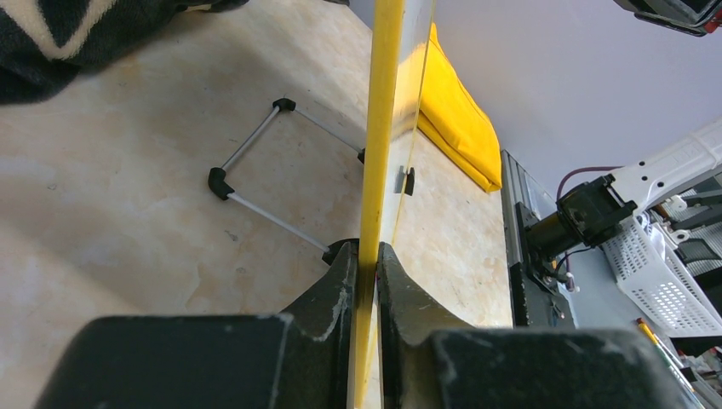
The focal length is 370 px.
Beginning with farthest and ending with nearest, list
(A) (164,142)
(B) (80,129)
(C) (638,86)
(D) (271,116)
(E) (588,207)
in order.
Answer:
(C) (638,86)
(E) (588,207)
(D) (271,116)
(A) (164,142)
(B) (80,129)

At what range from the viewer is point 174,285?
0.670 ft

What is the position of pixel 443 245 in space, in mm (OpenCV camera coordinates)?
(88, 48, 428)

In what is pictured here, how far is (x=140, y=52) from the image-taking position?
28.5 cm

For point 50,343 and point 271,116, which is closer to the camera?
point 50,343

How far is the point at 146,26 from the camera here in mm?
250

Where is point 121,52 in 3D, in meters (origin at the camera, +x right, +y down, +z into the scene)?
(-0.184, -0.114, 0.272)

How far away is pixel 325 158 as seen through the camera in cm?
37.0

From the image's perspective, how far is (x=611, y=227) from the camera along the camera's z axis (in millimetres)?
511

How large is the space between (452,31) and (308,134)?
1.701 ft

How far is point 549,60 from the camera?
28.69 inches

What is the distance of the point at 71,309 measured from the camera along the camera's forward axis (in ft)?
0.55

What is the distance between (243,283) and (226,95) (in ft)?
0.58

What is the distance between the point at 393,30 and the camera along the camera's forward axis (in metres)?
0.08

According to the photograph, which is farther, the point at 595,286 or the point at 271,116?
the point at 595,286

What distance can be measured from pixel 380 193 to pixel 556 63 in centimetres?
77.9

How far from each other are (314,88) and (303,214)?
199 millimetres

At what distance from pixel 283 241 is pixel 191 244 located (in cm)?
6.8

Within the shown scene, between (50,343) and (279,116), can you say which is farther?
(279,116)

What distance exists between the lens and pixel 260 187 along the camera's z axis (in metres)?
0.29

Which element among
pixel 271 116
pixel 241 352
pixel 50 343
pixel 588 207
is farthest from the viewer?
pixel 588 207

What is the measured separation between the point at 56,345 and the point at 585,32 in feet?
2.80

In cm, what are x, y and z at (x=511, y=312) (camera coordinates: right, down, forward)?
(17.8, 13.3, 45.1)
